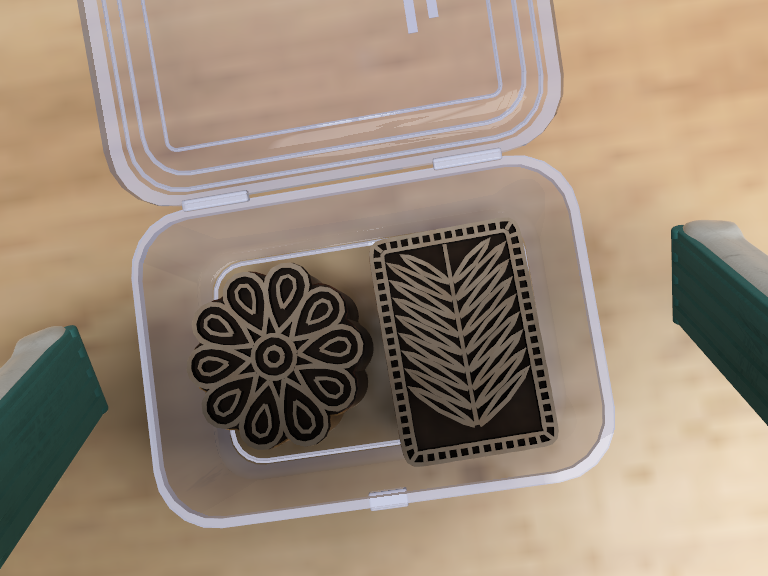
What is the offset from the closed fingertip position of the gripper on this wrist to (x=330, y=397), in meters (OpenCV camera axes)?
(-0.012, 0.021, 0.021)

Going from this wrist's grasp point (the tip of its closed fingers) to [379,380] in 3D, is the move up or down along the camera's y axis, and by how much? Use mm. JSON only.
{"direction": "down", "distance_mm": 21}

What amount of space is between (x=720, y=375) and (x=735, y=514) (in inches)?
1.62

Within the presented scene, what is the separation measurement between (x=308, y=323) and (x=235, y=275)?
0.080ft

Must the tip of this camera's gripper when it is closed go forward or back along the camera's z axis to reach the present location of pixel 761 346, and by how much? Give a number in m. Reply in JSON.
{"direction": "back", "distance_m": 0.045}

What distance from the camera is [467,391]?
0.191 meters

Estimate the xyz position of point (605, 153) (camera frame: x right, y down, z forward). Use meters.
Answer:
(0.070, -0.042, 0.227)

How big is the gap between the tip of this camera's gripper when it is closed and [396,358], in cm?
2.4

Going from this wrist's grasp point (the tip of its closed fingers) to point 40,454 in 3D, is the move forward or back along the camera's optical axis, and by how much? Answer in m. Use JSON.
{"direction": "back", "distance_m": 0.022}

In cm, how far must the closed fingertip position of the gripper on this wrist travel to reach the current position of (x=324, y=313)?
2.9

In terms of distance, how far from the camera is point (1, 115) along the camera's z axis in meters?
0.245

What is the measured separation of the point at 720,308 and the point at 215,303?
126mm

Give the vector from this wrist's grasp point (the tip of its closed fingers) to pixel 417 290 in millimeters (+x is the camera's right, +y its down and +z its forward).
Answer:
(11, -8, 22)

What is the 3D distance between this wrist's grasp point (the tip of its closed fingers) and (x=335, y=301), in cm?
2.8

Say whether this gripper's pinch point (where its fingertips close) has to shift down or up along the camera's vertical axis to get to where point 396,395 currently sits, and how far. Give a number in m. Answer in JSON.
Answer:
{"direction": "down", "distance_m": 0.020}

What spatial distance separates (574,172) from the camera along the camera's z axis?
227 millimetres

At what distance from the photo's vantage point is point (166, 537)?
22.8 centimetres

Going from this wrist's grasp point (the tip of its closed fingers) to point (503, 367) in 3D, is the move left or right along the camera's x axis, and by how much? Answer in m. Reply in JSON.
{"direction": "right", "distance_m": 0.034}

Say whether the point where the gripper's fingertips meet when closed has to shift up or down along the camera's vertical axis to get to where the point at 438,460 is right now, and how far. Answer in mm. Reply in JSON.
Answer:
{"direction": "down", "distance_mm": 37}

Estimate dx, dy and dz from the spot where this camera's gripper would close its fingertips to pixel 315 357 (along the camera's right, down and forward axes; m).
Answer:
(-0.016, 0.010, 0.025)
